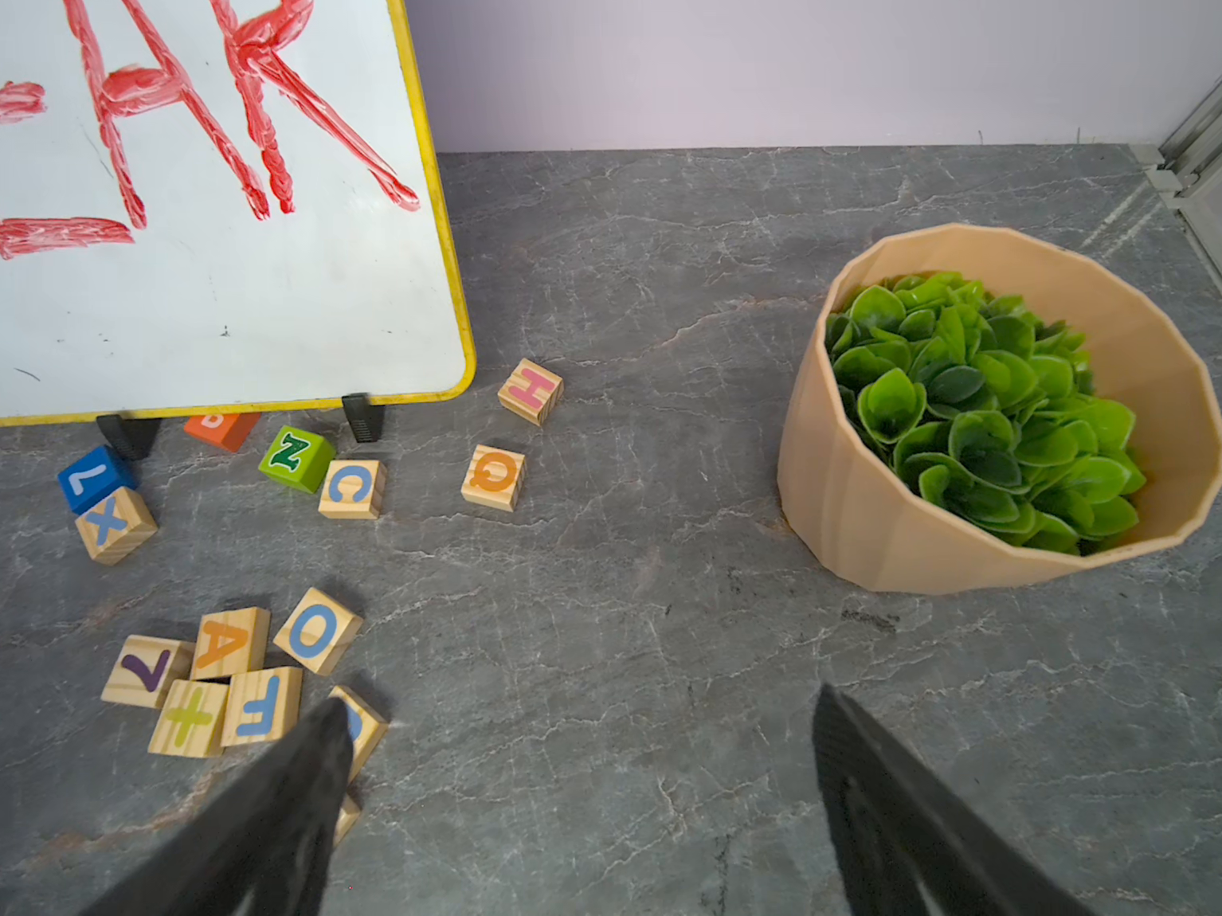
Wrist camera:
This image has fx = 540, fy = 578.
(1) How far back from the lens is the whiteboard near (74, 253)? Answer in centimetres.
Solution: About 27.5 cm.
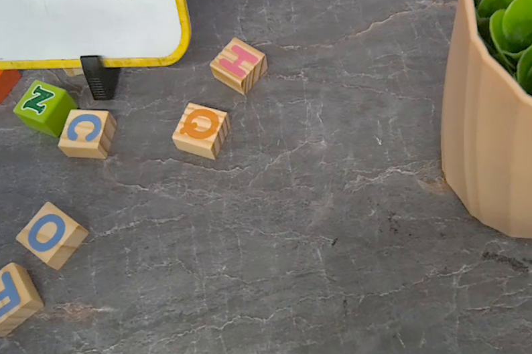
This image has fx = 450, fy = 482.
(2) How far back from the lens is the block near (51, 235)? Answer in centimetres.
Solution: About 28.7 cm.
